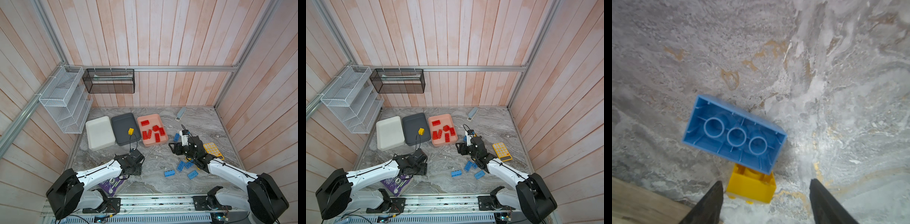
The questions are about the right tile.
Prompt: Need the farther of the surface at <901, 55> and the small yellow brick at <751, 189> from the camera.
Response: That's the surface at <901, 55>.

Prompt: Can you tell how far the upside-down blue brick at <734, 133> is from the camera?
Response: Roughly 3.6in from the viewpoint.

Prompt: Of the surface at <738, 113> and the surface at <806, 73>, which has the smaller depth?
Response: That would be the surface at <738, 113>.

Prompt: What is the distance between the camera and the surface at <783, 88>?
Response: About 4.2in from the camera.

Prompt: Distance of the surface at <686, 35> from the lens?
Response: That's 3.8in.

